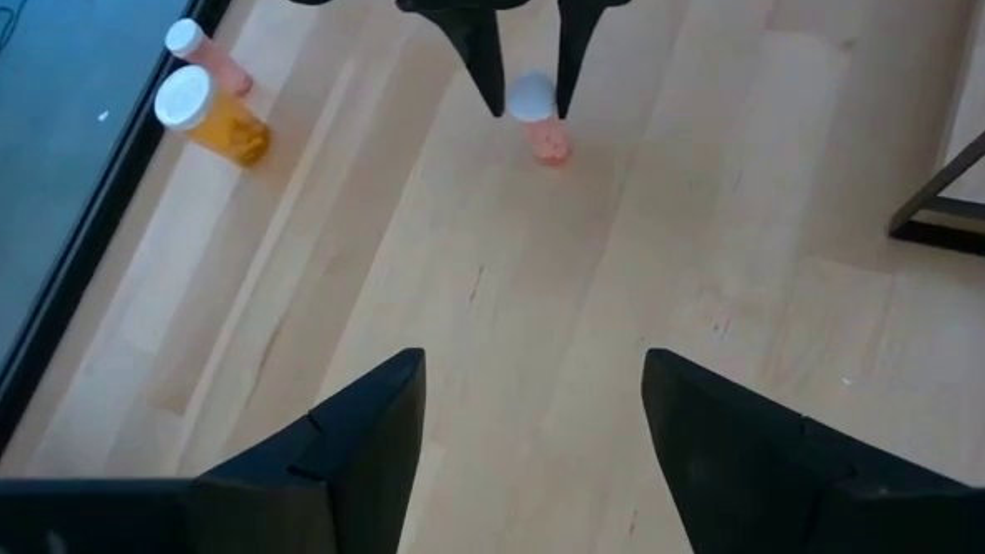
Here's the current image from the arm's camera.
If I push the small pink bottle seen at x=188, y=42 from its left side, will it move toward the centre or away from the centre of the photo? toward the centre
Should a stitched panorama frame go on the left or right edge to reveal more space on the white cap seen at x=185, y=97's side of the gripper? left
Which edge of the image, right or left, is the gripper closer to than the white cap seen at x=185, y=97 is? right
Which way, left or right, is the correct direction to pan the camera to centre the small pink bottle seen at x=188, y=42? left
